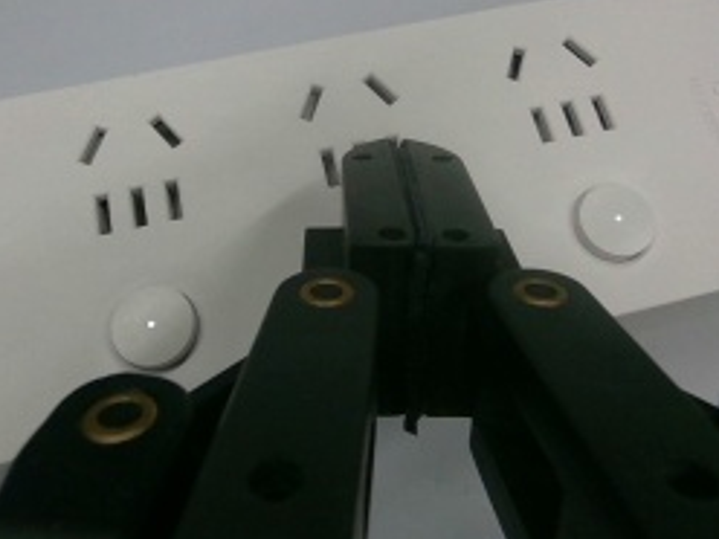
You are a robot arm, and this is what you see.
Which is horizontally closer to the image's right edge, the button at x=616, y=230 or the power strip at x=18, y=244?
The button.
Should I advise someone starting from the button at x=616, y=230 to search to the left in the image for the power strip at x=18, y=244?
Yes.
